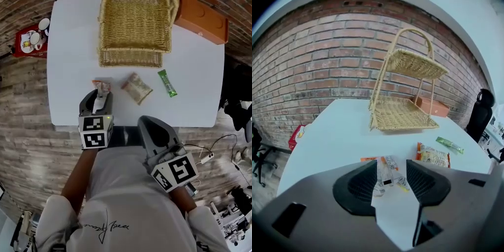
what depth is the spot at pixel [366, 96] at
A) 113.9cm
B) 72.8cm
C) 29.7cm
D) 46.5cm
D
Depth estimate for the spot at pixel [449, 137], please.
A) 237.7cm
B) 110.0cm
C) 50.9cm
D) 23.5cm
D
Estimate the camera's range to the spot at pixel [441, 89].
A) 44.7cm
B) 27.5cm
A
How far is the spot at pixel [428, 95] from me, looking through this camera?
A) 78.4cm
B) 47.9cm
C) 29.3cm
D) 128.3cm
B
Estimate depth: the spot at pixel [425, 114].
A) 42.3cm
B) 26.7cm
B
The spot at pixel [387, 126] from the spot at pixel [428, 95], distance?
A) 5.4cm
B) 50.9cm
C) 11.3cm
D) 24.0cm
B
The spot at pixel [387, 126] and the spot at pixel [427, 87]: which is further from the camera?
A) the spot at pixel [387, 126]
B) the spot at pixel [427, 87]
B
